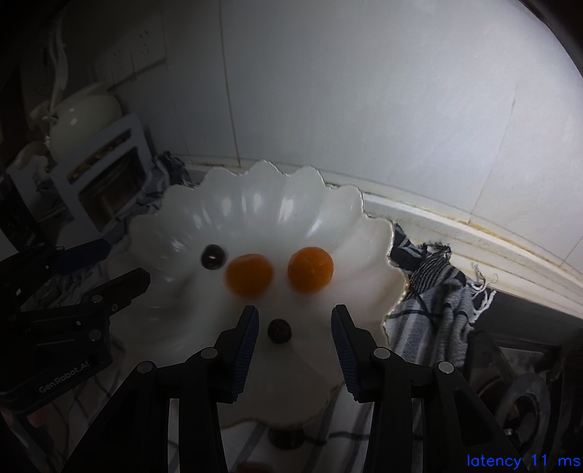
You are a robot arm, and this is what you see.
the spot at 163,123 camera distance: 296 millimeters
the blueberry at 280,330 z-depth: 189 millimeters
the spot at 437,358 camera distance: 152 millimeters
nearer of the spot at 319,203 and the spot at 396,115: the spot at 396,115
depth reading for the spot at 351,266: 228 millimeters
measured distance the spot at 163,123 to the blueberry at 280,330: 380 millimeters
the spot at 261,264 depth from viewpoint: 205 millimeters
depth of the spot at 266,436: 141 millimeters
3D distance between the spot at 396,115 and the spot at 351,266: 172 millimeters
